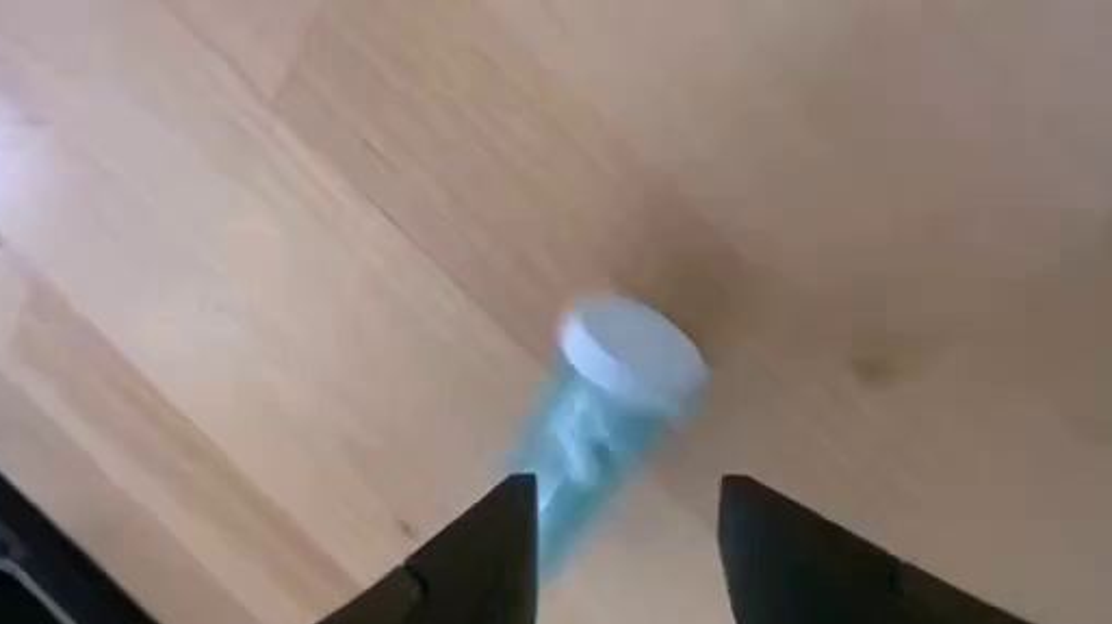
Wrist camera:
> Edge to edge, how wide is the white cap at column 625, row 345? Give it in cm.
1.9 cm.
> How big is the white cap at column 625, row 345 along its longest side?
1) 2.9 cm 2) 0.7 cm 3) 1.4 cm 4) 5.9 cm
1)
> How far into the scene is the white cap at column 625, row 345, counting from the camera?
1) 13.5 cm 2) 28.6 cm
1)
